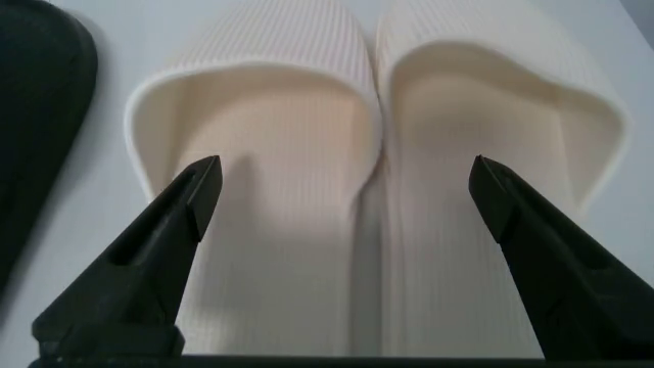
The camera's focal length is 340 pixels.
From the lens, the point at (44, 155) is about 160mm away.
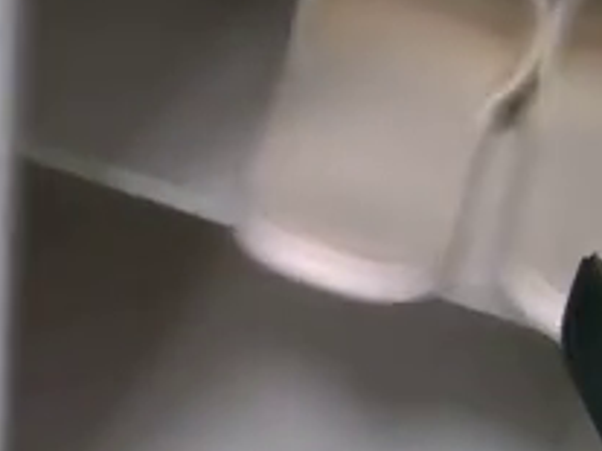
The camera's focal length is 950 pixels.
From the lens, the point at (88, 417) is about 508mm away.
